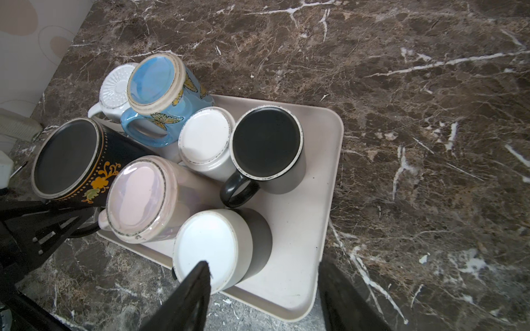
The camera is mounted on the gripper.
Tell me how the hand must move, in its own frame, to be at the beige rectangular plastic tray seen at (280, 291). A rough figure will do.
Measured from the fingertips in the gripper's own frame, the beige rectangular plastic tray seen at (280, 291) lies 2 cm to the right, 16 cm down and 8 cm forward.
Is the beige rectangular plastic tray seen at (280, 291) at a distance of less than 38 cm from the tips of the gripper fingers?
yes
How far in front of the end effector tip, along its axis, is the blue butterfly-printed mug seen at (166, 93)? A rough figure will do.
17 cm or so.
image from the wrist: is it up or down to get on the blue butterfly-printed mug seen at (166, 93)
Go up to aim at the blue butterfly-printed mug seen at (166, 93).
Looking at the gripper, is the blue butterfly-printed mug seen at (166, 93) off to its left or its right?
Should be left.
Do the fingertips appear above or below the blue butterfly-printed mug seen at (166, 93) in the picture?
The fingertips appear below the blue butterfly-printed mug seen at (166, 93) in the picture.
